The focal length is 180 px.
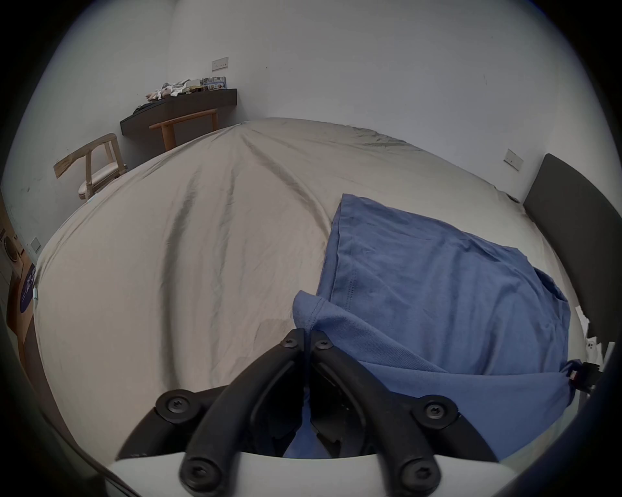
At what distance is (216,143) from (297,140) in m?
0.294

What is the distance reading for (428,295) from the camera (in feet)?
0.576

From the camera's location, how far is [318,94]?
0.883m

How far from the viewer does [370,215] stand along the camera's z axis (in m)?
0.275

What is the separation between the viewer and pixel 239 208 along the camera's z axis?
26.0cm

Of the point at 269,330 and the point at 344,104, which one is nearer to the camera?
the point at 269,330

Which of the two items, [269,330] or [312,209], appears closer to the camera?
[269,330]

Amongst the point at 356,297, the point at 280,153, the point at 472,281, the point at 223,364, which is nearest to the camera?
the point at 223,364

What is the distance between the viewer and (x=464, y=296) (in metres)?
0.177

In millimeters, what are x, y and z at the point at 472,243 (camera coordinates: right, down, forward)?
(295, -12, 253)

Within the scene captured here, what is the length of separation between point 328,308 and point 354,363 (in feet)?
0.216

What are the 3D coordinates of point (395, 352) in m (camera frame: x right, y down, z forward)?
(0.066, 0.081, 0.121)

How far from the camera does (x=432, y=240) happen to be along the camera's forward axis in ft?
0.815

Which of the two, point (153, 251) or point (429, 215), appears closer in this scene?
point (153, 251)

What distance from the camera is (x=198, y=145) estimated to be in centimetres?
52.8

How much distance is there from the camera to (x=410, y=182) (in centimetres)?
42.2

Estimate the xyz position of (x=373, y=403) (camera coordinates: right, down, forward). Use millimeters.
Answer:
(21, 51, 45)

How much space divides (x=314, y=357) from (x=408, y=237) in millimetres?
233

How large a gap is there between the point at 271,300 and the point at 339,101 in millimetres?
1209

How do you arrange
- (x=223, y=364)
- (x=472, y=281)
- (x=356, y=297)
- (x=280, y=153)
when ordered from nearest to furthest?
(x=223, y=364) < (x=356, y=297) < (x=472, y=281) < (x=280, y=153)

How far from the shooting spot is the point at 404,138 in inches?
35.45

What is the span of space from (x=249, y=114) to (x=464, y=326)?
1580 millimetres

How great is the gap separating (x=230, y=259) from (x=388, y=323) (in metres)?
0.175
